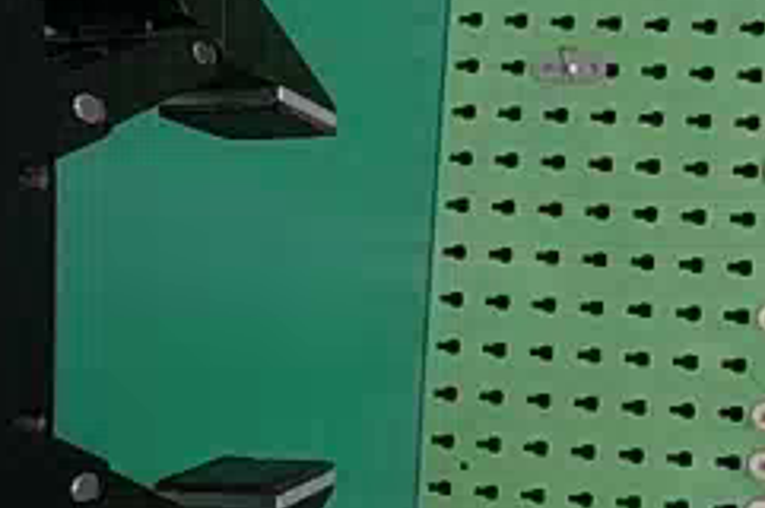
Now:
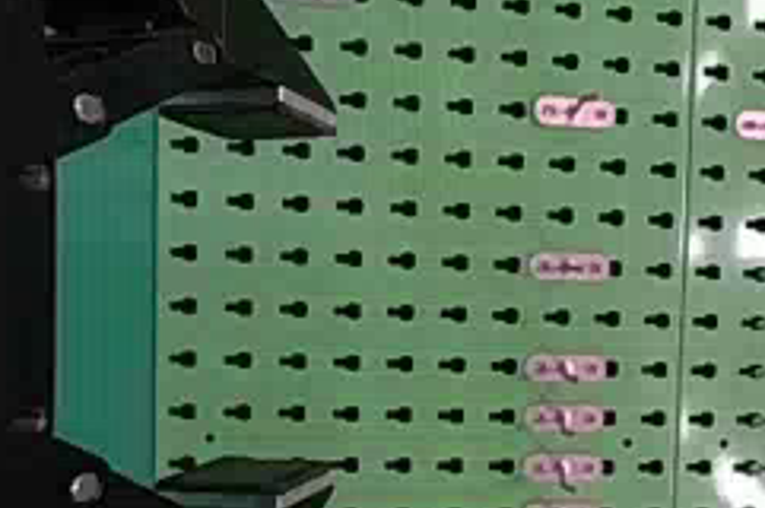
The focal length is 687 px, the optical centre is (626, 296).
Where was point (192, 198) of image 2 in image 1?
[461, 251]
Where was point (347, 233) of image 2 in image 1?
[591, 284]
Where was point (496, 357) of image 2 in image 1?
[724, 404]
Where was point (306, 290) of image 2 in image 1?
[553, 336]
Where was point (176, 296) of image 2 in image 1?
[442, 338]
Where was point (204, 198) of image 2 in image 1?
[471, 251]
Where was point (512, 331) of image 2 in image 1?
[740, 380]
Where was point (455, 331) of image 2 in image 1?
[686, 378]
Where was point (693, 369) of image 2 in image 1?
out of view
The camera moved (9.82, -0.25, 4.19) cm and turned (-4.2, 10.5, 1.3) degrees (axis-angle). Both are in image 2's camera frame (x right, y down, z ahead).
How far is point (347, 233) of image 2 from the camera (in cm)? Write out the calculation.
Match in image 1: (591, 284)
Lens distortion: small
Corrected for the turn = (591, 284) rotated by (4.2, -10.5, -1.3) degrees = (461, 235)
Parallax in x = 461 − 347 = 114 px
Pixels from centre = 461 − 626 = -165 px
Depth = (focal length × move right − pixels from centre × move ahead) ÷ parallax = (687 × 9.82 − (-165) × 4.19) ÷ 114 = (6746.34 − (-691.35)) ÷ 114 = 7437.69 ÷ 114 = 65.2 cm
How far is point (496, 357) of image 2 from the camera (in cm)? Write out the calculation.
Match in image 1: (724, 404)
Lens distortion: small
Corrected for the turn = (724, 404) rotated by (4.2, -10.5, -1.3) degrees = (599, 351)
Parallax in x = 599 − 496 = 103 px
Pixels from centre = 599 − 626 = -27 px
Depth = (focal length × move right − pixels from centre × move ahead) ÷ parallax = (687 × 9.82 − (-27) × 4.19) ÷ 103 = (6746.34 − (-113.13)) ÷ 103 = 6859.47 ÷ 103 = 66.6 cm
